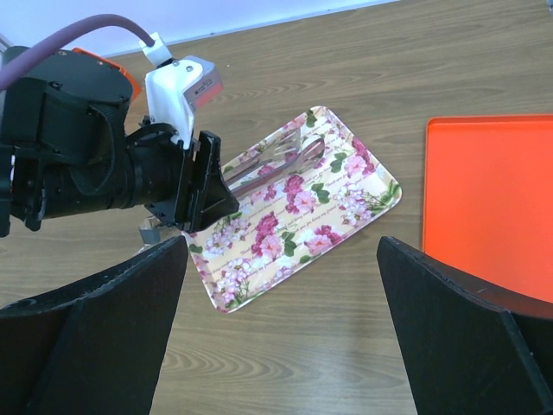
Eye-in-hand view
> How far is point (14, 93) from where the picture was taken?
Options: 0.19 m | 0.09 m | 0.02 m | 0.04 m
0.19 m
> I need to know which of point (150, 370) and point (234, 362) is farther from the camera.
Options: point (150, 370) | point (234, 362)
point (234, 362)
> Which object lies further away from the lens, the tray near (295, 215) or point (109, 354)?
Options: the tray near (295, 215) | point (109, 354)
the tray near (295, 215)
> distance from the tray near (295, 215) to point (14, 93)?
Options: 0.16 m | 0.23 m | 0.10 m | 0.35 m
0.35 m
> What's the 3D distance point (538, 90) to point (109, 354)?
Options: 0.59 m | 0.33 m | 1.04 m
0.59 m
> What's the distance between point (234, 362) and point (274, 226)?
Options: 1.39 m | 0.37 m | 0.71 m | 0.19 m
0.19 m
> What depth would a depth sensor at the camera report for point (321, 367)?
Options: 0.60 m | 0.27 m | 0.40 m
0.40 m
